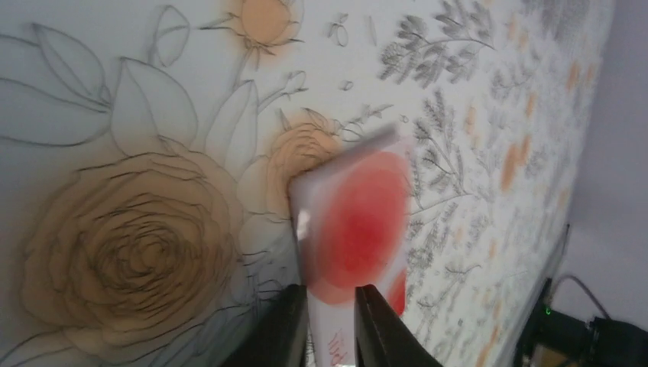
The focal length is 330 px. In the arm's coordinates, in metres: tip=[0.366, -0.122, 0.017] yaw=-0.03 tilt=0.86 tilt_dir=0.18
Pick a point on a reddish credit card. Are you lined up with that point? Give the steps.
Reddish credit card: pixel (349, 196)
Where the gripper would land if lowered vertically: (312, 292)
Gap right in the picture ~ 0.016 m
Gap up in the picture ~ 0.026 m
Picture right, in the arm's axes = (cos(yaw), sin(yaw)) = (cos(-0.03), sin(-0.03)) = (1.000, -0.030)
Picture up, in the arm's axes = (-sin(yaw), cos(yaw)) = (0.030, 1.000)
Move = gap right * picture right + gap up * picture up = 0.016 * (1.000, -0.030) + 0.026 * (0.030, 1.000) = (0.017, 0.026) m
New position = tip + move = (0.366, -0.122) + (0.017, 0.026) = (0.383, -0.096) m
Distance to move = sqrt(0.017**2 + 0.026**2) = 0.031 m
Lined up (within 0.02 m)? 0.031 >= 0.02, so no
